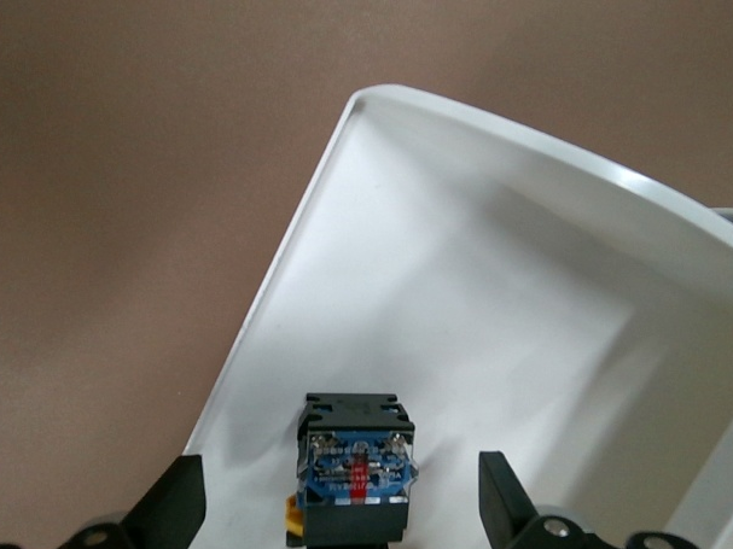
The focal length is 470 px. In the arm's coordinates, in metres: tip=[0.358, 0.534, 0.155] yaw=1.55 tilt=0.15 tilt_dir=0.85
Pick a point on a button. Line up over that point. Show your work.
Button: pixel (354, 472)
Spot straight below the gripper: (341, 461)
Gap right in the image ~ 0.003 m
Gap up in the image ~ 0.011 m (measured in the arm's xy plane; from this camera angle, the point appears below the landing spot)
Image right, in the arm's axes = (cos(yaw), sin(yaw)) = (cos(1.55), sin(1.55)) = (0.021, 1.000)
Image up, in the arm's axes = (-sin(yaw), cos(yaw)) = (-1.000, 0.021)
Move = gap right * image right + gap up * image up = 0.003 * (0.021, 1.000) + 0.011 * (-1.000, 0.021) = (-0.011, 0.003) m
Target = tip + move = (0.358, 0.534) + (-0.011, 0.003) = (0.347, 0.537) m
Distance to move = sqrt((-0.011)**2 + 0.003**2) = 0.011 m
Lined up before moving (within 0.02 m)? 0.011 < 0.02, so yes
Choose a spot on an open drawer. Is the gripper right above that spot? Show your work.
Open drawer: pixel (490, 302)
Spot straight below the gripper: (341, 461)
Gap right in the image ~ 0.055 m
Gap up in the image ~ 0.053 m
Image right, in the arm's axes = (cos(yaw), sin(yaw)) = (cos(1.55), sin(1.55)) = (0.021, 1.000)
Image up, in the arm's axes = (-sin(yaw), cos(yaw)) = (-1.000, 0.021)
Move = gap right * image right + gap up * image up = 0.055 * (0.021, 1.000) + 0.053 * (-1.000, 0.021) = (-0.052, 0.056) m
Target = tip + move = (0.358, 0.534) + (-0.052, 0.056) = (0.306, 0.590) m
Distance to move = sqrt((-0.052)**2 + 0.056**2) = 0.076 m
Lined up (within 0.02 m)? 0.076 >= 0.02, so no
